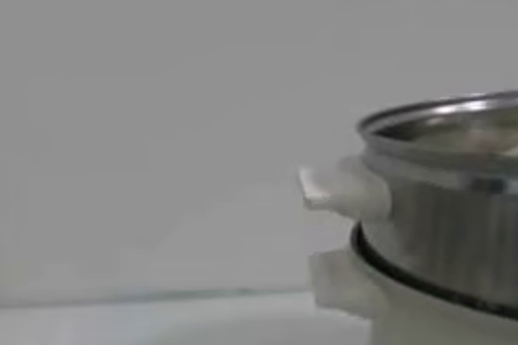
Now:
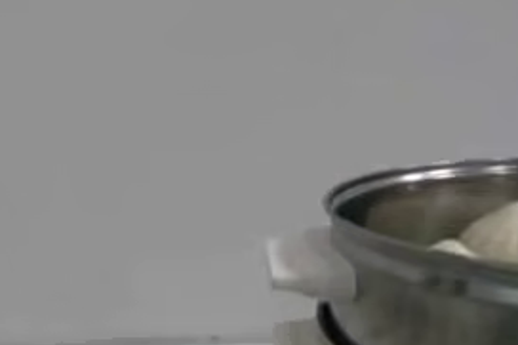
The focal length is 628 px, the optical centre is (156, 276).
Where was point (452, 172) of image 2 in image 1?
[485, 104]
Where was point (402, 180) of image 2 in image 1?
[435, 112]
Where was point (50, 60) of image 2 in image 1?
[76, 13]
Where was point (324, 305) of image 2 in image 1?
[358, 231]
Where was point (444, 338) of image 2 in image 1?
[481, 240]
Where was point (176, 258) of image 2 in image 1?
[204, 210]
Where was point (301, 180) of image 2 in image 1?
[329, 127]
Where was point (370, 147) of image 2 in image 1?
[399, 92]
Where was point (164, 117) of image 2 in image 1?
[191, 67]
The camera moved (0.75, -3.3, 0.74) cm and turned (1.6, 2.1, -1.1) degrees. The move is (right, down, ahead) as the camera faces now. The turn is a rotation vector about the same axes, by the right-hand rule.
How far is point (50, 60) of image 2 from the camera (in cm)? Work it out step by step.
Match in image 1: (76, 13)
Lens distortion: small
Without the rotation = (76, 13) rotated by (-1.6, -2.1, 1.1) degrees = (58, 30)
Disparity in y = 30 - 60 = -30 px
Pixels from centre = 30 - 276 = -246 px
Depth = (focal length × move down - pixels from centre × move ahead) / disparity = (628 × (-3.3) - (-246) × 0.74) / (-30) = (-2072.4 - (-182.04)) / (-30) = -1890.36 / (-30) = 63.0 cm
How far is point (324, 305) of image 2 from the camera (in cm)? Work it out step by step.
Match in image 1: (358, 231)
Lens distortion: small
Without the rotation = (358, 231) rotated by (-1.6, -2.1, 1.1) degrees = (333, 253)
Disparity in y = 253 - 305 = -52 px
Pixels from centre = 253 - 276 = -23 px
Depth = (focal length × move down - pixels from centre × move ahead) / disparity = (628 × (-3.3) - (-23) × 0.74) / (-52) = (-2072.4 - (-17.02)) / (-52) = -2055.38 / (-52) = 39.5 cm
